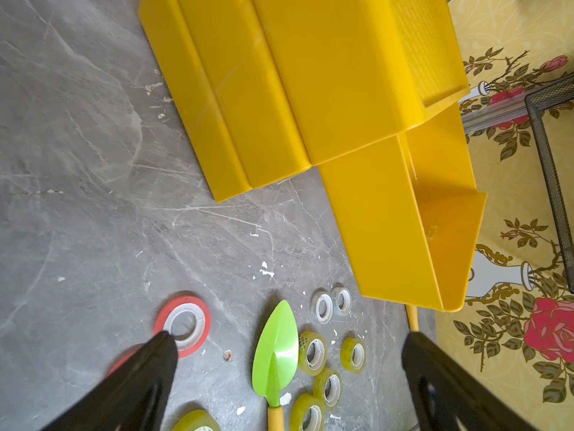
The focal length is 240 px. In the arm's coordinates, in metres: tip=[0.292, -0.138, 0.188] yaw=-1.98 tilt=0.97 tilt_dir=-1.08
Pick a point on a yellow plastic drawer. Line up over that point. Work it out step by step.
Yellow plastic drawer: pixel (407, 202)
Going straight down, the gripper lands at: (156, 301)
Error right in the image ~ 0.071 m
Error up in the image ~ 0.061 m
Image right, in the arm's axes = (cos(yaw), sin(yaw)) = (cos(-1.98), sin(-1.98)) = (-0.398, -0.917)
Image up, in the arm's axes = (-sin(yaw), cos(yaw)) = (0.917, -0.398)
Move = error right * image right + error up * image up = 0.071 * (-0.398, -0.917) + 0.061 * (0.917, -0.398) = (0.028, -0.089) m
New position = tip + move = (0.292, -0.138) + (0.028, -0.089) = (0.320, -0.227) m
Distance to move = sqrt(0.028**2 + (-0.089)**2) = 0.093 m
Lined up already (within 0.02 m)? 0.093 >= 0.02, so no
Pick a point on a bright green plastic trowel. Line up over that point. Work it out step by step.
Bright green plastic trowel: pixel (276, 358)
Going straight down, the gripper lands at: (156, 301)
Error right in the image ~ 0.145 m
Error up in the image ~ -0.075 m
Image right, in the arm's axes = (cos(yaw), sin(yaw)) = (cos(-1.98), sin(-1.98)) = (-0.398, -0.917)
Image up, in the arm's axes = (-sin(yaw), cos(yaw)) = (0.917, -0.398)
Move = error right * image right + error up * image up = 0.145 * (-0.398, -0.917) + (-0.075) * (0.917, -0.398) = (-0.126, -0.103) m
New position = tip + move = (0.292, -0.138) + (-0.126, -0.103) = (0.166, -0.241) m
Distance to move = sqrt((-0.126)**2 + (-0.103)**2) = 0.163 m
Lined up already (within 0.02 m)? 0.163 >= 0.02, so no
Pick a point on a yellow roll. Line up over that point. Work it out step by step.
Yellow roll: pixel (311, 367)
Going straight down, the gripper lands at: (156, 301)
Error right in the image ~ 0.200 m
Error up in the image ~ -0.094 m
Image right, in the arm's axes = (cos(yaw), sin(yaw)) = (cos(-1.98), sin(-1.98)) = (-0.398, -0.917)
Image up, in the arm's axes = (-sin(yaw), cos(yaw)) = (0.917, -0.398)
Move = error right * image right + error up * image up = 0.200 * (-0.398, -0.917) + (-0.094) * (0.917, -0.398) = (-0.166, -0.146) m
New position = tip + move = (0.292, -0.138) + (-0.166, -0.146) = (0.126, -0.284) m
Distance to move = sqrt((-0.166)**2 + (-0.146)**2) = 0.221 m
Lined up already (within 0.02 m)? 0.221 >= 0.02, so no
